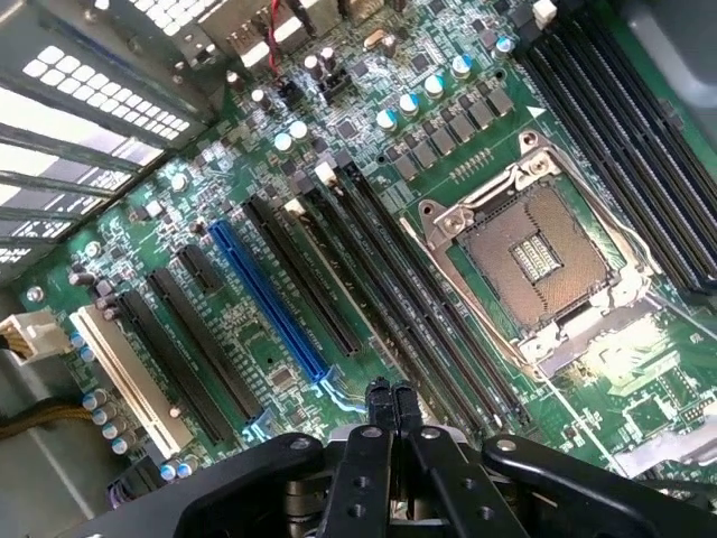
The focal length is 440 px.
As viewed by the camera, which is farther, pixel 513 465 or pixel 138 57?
pixel 138 57

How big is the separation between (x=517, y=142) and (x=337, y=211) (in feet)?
0.292

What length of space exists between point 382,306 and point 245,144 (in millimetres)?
104

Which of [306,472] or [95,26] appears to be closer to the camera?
[306,472]

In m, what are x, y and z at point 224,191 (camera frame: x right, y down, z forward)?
(-0.066, -0.041, 0.219)

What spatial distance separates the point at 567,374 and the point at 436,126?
13.2cm

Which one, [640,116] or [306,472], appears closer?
[306,472]

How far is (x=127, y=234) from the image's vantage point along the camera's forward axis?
22.5cm

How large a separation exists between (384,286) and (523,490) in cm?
12.2

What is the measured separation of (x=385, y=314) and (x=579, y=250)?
0.094 m

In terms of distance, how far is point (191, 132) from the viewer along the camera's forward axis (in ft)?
0.693

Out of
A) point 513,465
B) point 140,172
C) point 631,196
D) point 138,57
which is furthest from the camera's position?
point 140,172

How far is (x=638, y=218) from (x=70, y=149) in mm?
240

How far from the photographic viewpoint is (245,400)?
0.217 m

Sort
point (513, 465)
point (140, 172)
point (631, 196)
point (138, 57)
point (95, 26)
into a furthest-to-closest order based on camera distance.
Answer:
point (140, 172)
point (631, 196)
point (138, 57)
point (95, 26)
point (513, 465)

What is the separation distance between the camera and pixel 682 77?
0.190 metres

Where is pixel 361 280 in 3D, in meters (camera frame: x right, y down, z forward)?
(0.002, 0.003, 0.212)

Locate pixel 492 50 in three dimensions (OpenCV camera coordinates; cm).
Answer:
(6.2, -10.3, 20.1)

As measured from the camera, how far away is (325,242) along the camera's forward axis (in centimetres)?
21.2

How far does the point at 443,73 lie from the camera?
0.204m

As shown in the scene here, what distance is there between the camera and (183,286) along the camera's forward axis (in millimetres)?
224

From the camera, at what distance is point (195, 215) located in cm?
22.1

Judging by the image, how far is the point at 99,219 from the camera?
226 millimetres
